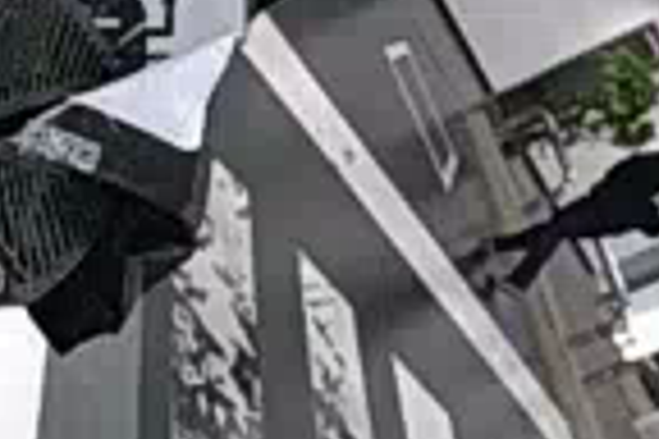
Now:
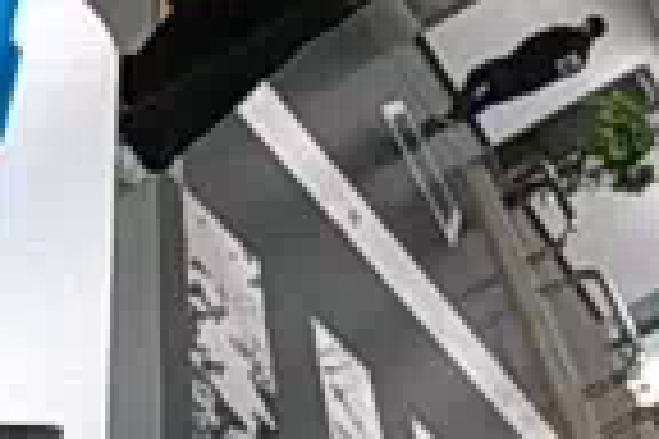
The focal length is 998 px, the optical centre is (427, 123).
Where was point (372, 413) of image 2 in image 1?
[354, 348]
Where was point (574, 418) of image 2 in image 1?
[556, 365]
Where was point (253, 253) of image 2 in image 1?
[243, 184]
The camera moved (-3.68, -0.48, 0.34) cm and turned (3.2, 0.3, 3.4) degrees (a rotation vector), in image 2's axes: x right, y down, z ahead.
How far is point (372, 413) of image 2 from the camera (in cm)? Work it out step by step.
Same point in image 1: (354, 348)
Lens distortion: small
Corrected for the turn = (354, 348) rotated by (-3.2, -0.3, -3.4) degrees = (363, 412)
Parallax in x = 363 - 372 = -9 px, too small to triangulate
Depth by eye ≈ 339.8 cm
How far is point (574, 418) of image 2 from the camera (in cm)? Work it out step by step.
Same point in image 1: (556, 365)
Lens distortion: small
Corrected for the turn = (556, 365) rotated by (-3.2, -0.3, -3.4) degrees = (569, 417)
Parallax in x = 569 - 574 = -5 px, too small to triangulate
Depth by eye ≈ 695.3 cm
